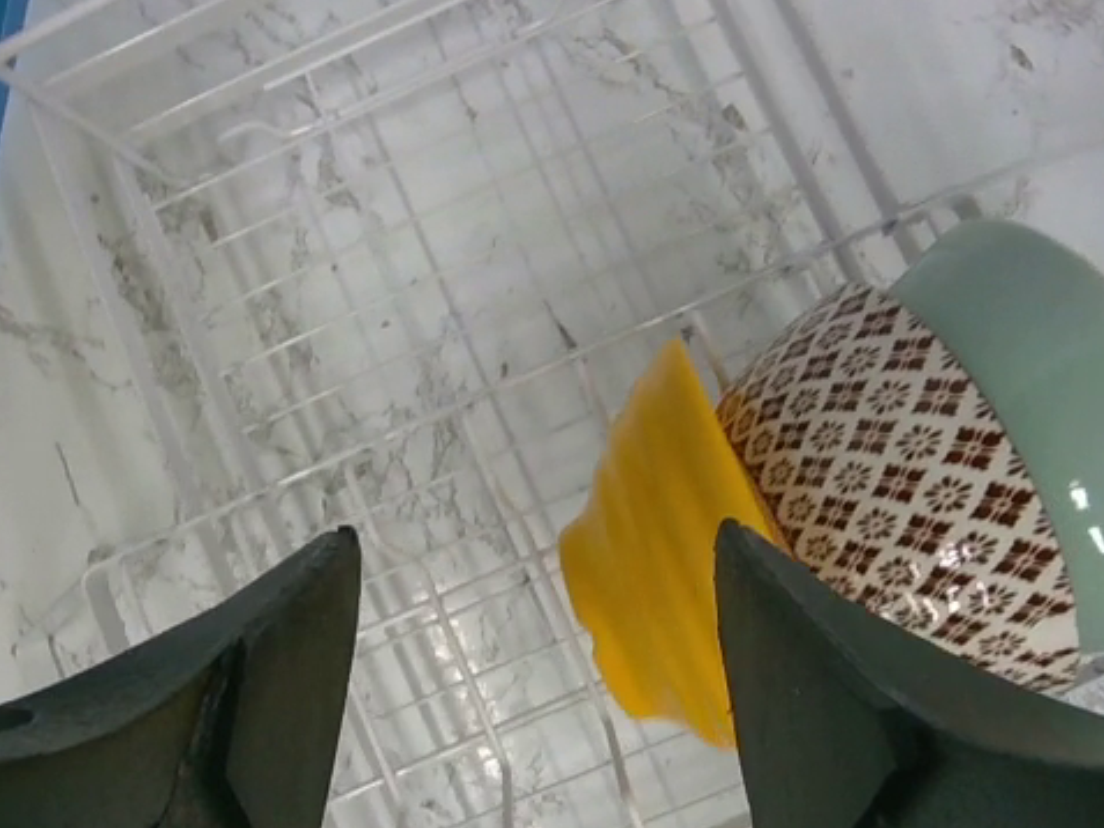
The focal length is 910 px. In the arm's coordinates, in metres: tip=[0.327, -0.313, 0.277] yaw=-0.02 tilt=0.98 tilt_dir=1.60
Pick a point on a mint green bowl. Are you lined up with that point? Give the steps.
Mint green bowl: pixel (1095, 403)
Spot straight below the gripper: (566, 539)
Error right in the image ≈ 0.112 m
Error up in the image ≈ 0.028 m
Image right, in the arm's axes = (cos(yaw), sin(yaw)) = (cos(-0.02), sin(-0.02)) = (1.000, -0.020)
Image up, in the arm's axes = (-sin(yaw), cos(yaw)) = (0.020, 1.000)
Move = error right × image right + error up × image up = 0.112 × (1.000, -0.020) + 0.028 × (0.020, 1.000) = (0.113, 0.026) m
Target = tip + move = (0.327, -0.313) + (0.113, 0.026) = (0.440, -0.287) m
Length of the move = √(0.113² + 0.026²) = 0.116 m
Lined up (within 0.02 m)? 0.116 ≥ 0.02, so no
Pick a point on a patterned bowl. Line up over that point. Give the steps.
Patterned bowl: pixel (880, 456)
Spot straight below the gripper: (566, 539)
Error right in the image ≈ 0.069 m
Error up in the image ≈ 0.018 m
Image right, in the arm's axes = (cos(yaw), sin(yaw)) = (cos(-0.02), sin(-0.02)) = (1.000, -0.020)
Image up, in the arm's axes = (-sin(yaw), cos(yaw)) = (0.020, 1.000)
Move = error right × image right + error up × image up = 0.069 × (1.000, -0.020) + 0.018 × (0.020, 1.000) = (0.069, 0.017) m
Target = tip + move = (0.327, -0.313) + (0.069, 0.017) = (0.396, -0.296) m
Length of the move = √(0.069² + 0.017²) = 0.071 m
Lined up before moving (within 0.02 m)? 0.071 ≥ 0.02, so no
